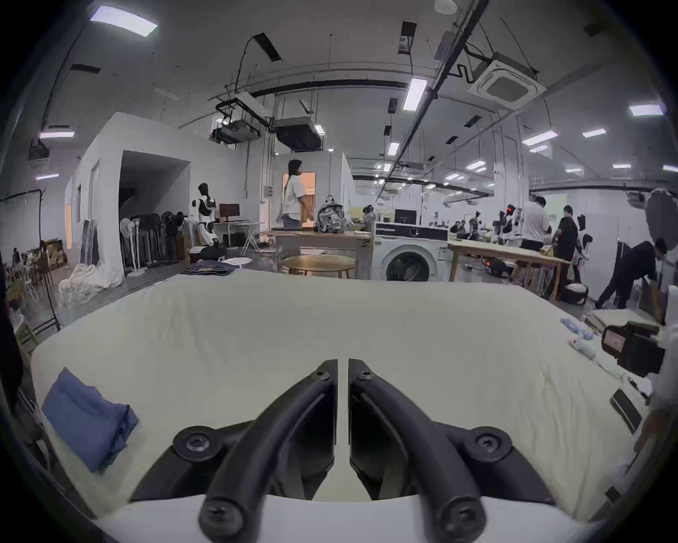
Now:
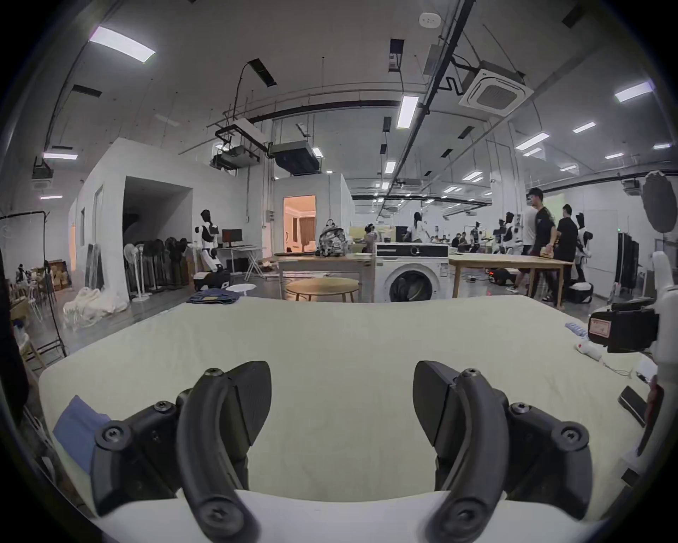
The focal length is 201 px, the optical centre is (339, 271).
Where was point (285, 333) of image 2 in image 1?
[280, 307]
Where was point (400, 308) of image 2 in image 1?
[398, 288]
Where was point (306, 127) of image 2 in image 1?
[310, 104]
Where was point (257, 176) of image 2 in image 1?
[257, 151]
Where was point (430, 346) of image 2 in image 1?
[427, 330]
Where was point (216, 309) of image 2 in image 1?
[211, 281]
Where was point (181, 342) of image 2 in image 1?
[174, 314]
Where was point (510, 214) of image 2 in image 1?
[511, 207]
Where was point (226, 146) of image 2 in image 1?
[226, 120]
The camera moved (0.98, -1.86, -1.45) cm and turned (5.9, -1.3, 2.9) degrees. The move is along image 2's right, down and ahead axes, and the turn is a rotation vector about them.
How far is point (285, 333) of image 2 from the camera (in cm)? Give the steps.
Match in image 1: (280, 307)
Lens distortion: small
Without the rotation = (280, 307) rotated by (-5.9, 1.3, -2.9) degrees = (286, 331)
Shift in y = 331 − 333 = -2 px, too small to triangulate
Estimated depth ≈ 65.9 cm
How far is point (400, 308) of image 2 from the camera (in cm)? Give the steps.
Match in image 1: (398, 288)
Lens distortion: small
Without the rotation = (398, 288) rotated by (-5.9, 1.3, -2.9) degrees = (405, 306)
Shift in x = 405 − 400 = 5 px, too small to triangulate
Estimated depth ≈ 91.3 cm
